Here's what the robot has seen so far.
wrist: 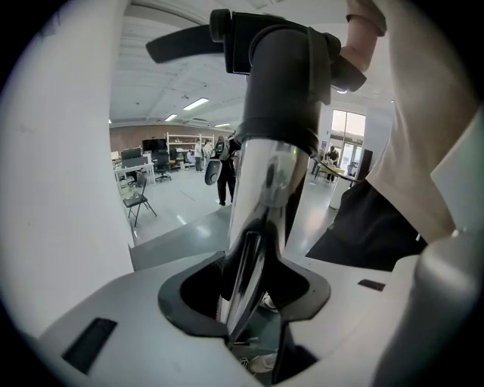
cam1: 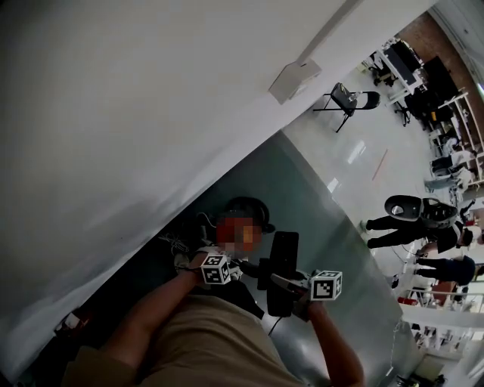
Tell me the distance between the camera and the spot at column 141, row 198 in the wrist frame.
I'd estimate 1.64 m.
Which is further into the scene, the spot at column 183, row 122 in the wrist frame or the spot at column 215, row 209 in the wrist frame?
Probably the spot at column 183, row 122 in the wrist frame.
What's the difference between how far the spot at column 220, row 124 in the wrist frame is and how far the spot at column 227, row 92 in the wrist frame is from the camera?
Approximately 2.31 m.
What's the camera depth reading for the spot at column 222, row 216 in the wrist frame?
Roughly 2.02 m from the viewpoint.
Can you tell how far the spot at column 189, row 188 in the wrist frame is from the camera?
Approximately 3.31 m.
